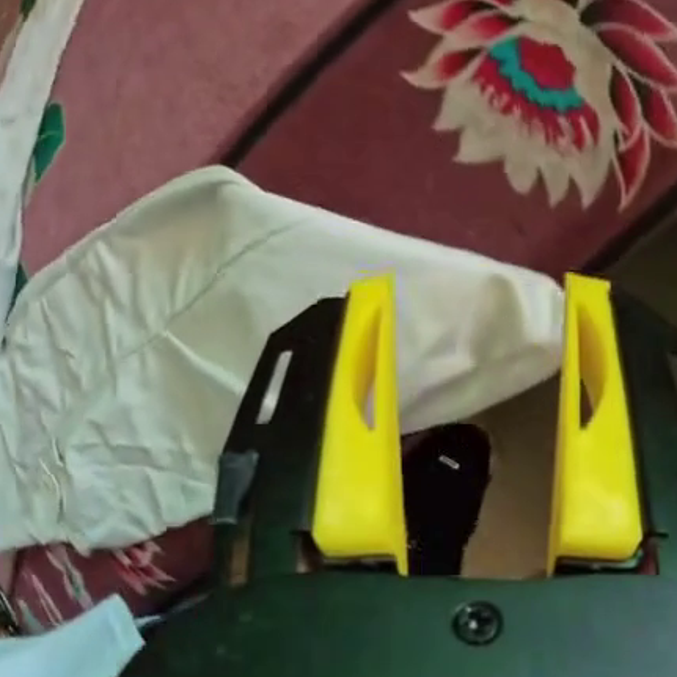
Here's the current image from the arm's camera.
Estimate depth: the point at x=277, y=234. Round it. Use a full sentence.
The z-distance from the camera to the point at x=277, y=234 is 31 centimeters.

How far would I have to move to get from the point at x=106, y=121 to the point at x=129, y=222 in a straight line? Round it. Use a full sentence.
From the point at x=106, y=121 to the point at x=129, y=222 it is 16 centimeters.

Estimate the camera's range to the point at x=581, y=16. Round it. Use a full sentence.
Along the camera's viewing axis, the point at x=581, y=16 is 20 centimeters out.

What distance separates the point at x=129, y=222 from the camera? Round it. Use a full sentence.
The point at x=129, y=222 appears at a camera distance of 41 centimeters.

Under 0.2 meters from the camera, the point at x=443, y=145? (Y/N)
N

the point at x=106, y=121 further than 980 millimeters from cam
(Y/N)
N

